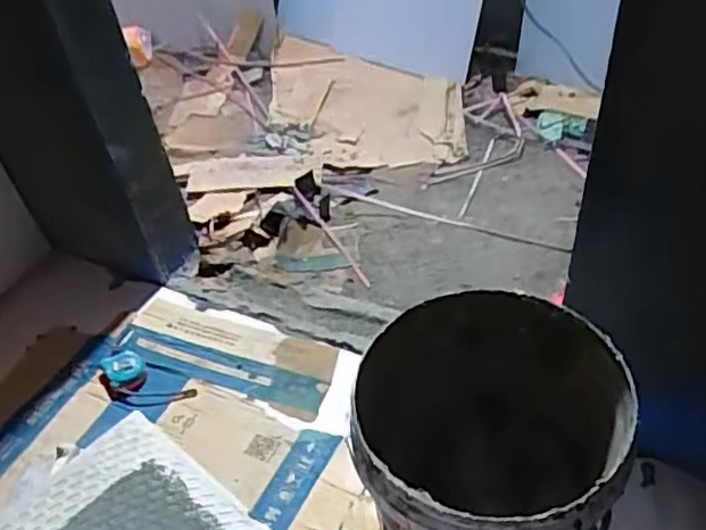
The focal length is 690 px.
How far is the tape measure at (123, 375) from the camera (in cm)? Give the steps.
Opposite edges: (101, 372), (147, 372)
True span ≈ 8.1 cm
Span in the image = 147 - 101 = 46 px
Distance = focal length * true span / span in the image = 690 * 8.1 / 46 = 121.5 cm
